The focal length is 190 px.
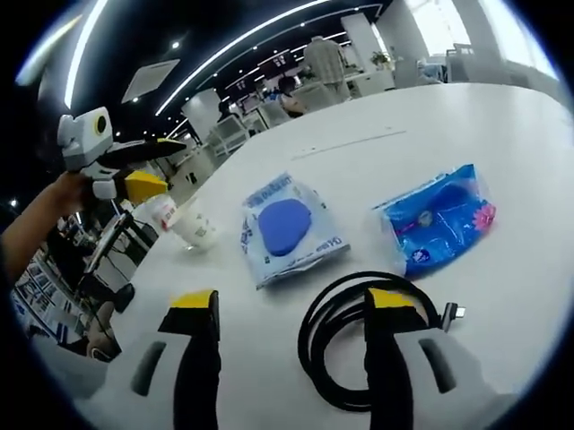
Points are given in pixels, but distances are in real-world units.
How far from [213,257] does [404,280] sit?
0.283 m

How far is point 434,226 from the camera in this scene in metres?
0.144

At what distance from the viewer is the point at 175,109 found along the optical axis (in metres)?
4.386

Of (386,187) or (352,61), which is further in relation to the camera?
(352,61)

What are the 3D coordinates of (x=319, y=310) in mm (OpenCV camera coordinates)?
(25, 87, 150)

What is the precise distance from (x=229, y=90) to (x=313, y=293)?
4.057m

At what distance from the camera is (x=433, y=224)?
0.146 metres

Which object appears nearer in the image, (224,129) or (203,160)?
(224,129)

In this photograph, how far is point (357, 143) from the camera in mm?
383

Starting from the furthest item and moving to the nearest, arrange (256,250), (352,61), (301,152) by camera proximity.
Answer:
(352,61)
(301,152)
(256,250)

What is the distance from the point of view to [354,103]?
0.721 metres

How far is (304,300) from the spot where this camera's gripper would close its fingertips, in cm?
5.4

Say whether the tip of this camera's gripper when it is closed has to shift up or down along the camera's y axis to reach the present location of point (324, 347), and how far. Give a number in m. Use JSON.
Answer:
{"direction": "down", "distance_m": 0.047}

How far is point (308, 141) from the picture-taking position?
0.528 meters

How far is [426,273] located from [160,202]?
41.7 centimetres

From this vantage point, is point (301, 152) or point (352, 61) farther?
point (352, 61)

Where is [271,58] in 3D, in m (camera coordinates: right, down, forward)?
(-0.321, -2.518, 2.342)

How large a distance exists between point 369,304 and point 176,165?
5.883m

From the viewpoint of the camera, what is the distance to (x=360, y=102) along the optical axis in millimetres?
694

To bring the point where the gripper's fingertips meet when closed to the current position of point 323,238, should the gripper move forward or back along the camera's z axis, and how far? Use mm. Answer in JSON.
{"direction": "forward", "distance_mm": 80}

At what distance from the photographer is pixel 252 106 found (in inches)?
125.95

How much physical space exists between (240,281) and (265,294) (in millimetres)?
47

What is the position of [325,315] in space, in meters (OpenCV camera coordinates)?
(0.030, 0.090, 0.145)

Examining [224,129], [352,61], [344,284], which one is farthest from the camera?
[352,61]

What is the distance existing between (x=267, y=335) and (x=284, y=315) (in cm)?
2.7

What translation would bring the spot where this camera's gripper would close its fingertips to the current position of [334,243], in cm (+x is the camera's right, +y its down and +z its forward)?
(3.4, -2.3, 6.2)

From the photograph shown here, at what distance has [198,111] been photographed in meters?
4.702
